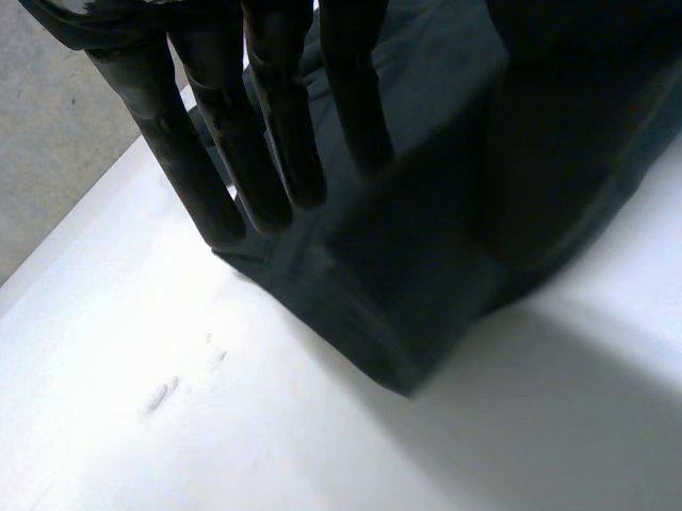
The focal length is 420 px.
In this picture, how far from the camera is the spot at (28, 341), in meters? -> 0.441
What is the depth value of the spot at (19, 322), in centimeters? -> 49.9
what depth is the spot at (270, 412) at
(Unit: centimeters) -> 20.3
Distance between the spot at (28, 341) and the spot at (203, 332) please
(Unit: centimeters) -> 30.7
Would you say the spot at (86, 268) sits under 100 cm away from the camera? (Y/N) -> Y.
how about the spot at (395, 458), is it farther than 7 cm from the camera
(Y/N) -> Y.
